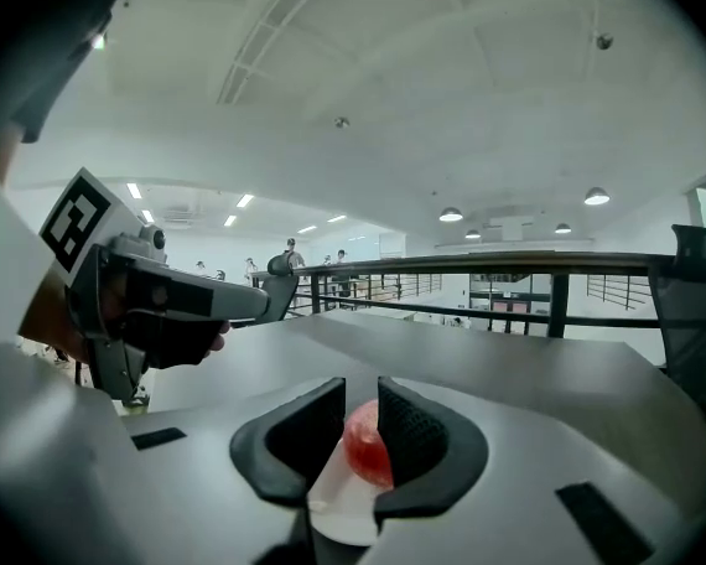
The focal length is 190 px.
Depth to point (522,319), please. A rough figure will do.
55 centimeters

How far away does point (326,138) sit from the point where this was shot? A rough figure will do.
297 centimeters

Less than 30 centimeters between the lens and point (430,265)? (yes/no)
No

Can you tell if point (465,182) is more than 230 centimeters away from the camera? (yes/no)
Yes

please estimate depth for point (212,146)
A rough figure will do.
195 centimeters

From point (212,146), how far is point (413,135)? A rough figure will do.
337 centimeters

